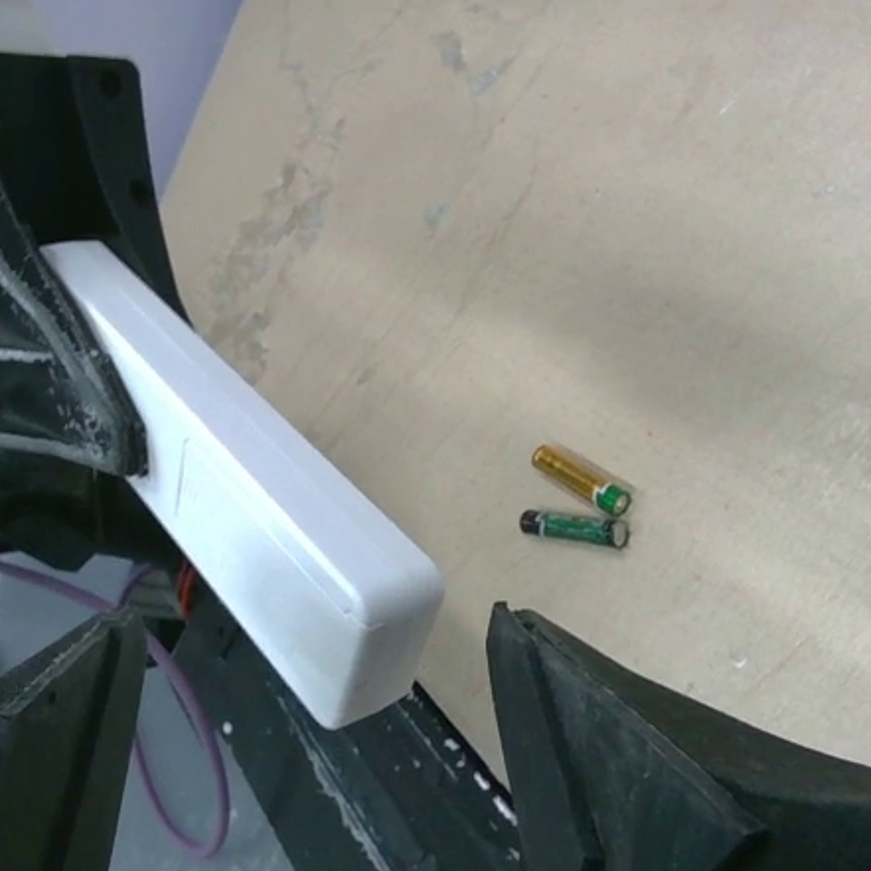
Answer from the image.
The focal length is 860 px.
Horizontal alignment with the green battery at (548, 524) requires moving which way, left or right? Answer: Right.
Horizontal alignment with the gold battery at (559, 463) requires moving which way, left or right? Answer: Right.
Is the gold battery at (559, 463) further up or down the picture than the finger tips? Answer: Up.
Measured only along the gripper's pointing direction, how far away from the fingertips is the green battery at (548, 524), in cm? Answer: ~12.2 cm.
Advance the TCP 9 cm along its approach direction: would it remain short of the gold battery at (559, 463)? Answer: Yep.
